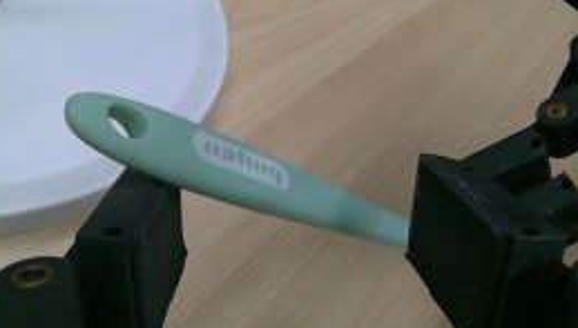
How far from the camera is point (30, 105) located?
0.17 metres

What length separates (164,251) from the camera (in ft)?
0.29

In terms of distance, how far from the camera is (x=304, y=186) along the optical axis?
106 millimetres

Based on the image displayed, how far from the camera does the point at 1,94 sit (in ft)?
0.56

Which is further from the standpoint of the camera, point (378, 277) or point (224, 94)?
point (224, 94)

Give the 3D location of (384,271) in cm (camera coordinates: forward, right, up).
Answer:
(19.7, 3.9, -4.4)

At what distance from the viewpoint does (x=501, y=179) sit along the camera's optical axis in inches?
5.43

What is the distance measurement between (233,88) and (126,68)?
0.05m

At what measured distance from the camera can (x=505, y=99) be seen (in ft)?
1.00

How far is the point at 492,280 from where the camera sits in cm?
7.8

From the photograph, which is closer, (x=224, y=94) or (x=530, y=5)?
(x=224, y=94)

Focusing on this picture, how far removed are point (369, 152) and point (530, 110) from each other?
13.5 cm

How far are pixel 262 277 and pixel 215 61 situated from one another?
0.326 ft

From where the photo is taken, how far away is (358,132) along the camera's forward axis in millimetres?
241

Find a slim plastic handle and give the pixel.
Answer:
(242,161)

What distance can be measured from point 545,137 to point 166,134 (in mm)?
111

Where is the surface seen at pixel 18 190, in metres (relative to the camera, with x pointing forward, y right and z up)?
(0.152, -0.087, -0.009)
